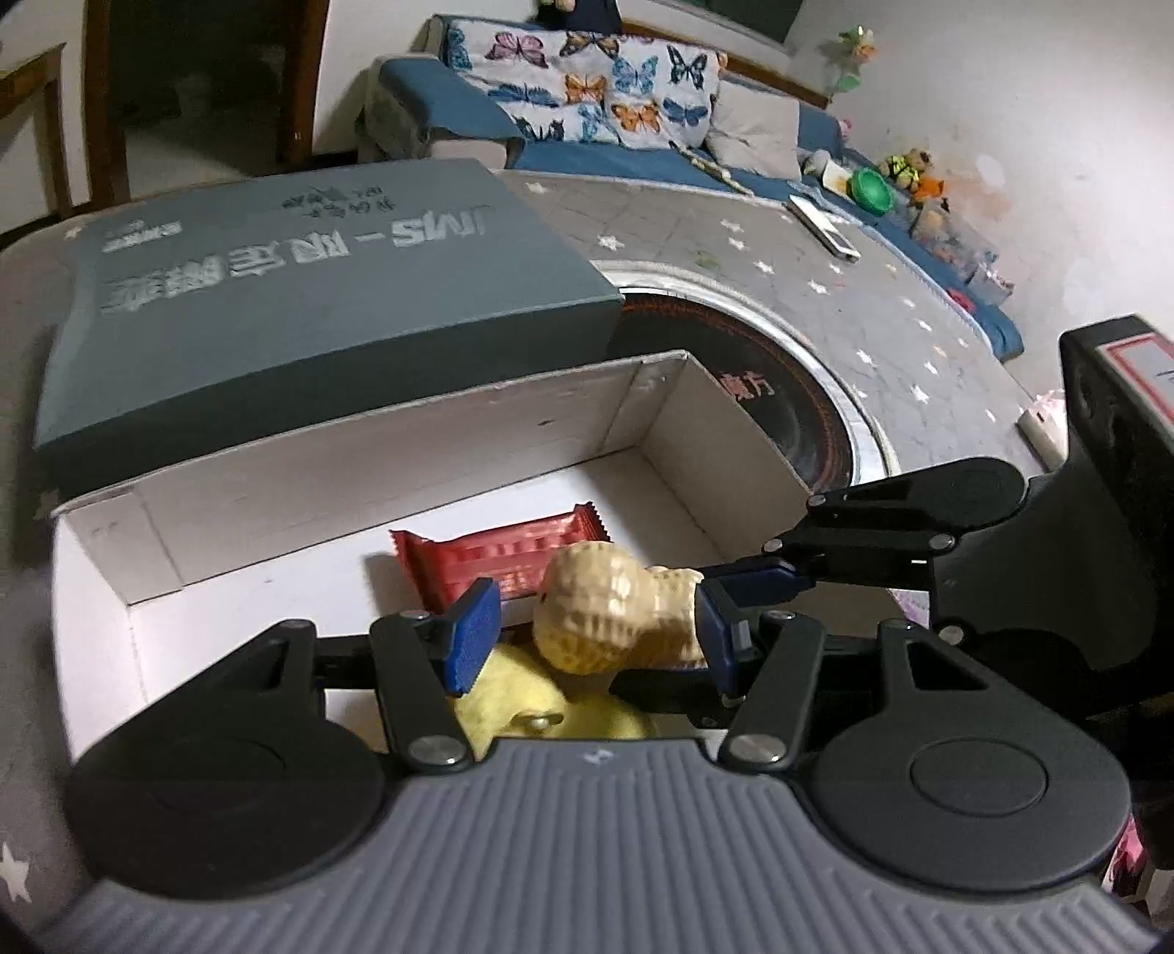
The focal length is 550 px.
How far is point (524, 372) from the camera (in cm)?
26.4
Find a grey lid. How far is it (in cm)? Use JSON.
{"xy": [293, 279], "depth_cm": 21.1}
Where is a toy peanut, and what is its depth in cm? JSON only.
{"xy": [587, 609], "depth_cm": 15.7}
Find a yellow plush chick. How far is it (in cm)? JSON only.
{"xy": [513, 704], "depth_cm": 14.6}
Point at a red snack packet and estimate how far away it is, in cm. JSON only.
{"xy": [499, 561], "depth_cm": 19.9}
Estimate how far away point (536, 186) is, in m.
0.510
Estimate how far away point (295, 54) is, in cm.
128.2
